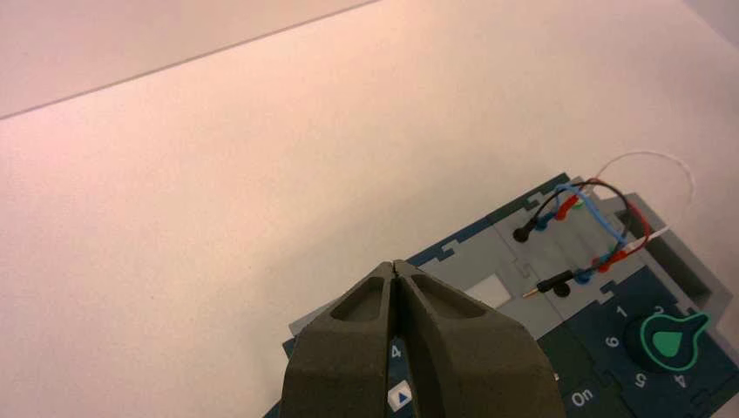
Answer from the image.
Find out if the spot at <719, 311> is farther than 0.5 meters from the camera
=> No
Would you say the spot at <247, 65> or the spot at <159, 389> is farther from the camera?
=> The spot at <247, 65>
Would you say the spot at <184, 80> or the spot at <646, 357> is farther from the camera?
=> The spot at <184, 80>
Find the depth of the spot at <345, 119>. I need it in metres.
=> Roughly 0.497 meters
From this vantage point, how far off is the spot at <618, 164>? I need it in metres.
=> Roughly 0.483 meters
